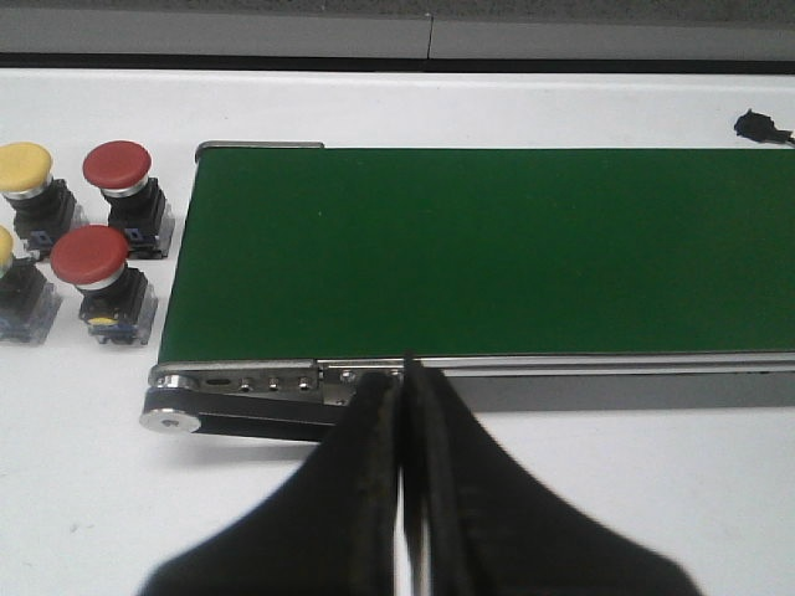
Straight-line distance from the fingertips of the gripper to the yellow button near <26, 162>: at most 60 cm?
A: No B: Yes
B
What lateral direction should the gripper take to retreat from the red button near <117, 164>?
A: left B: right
B
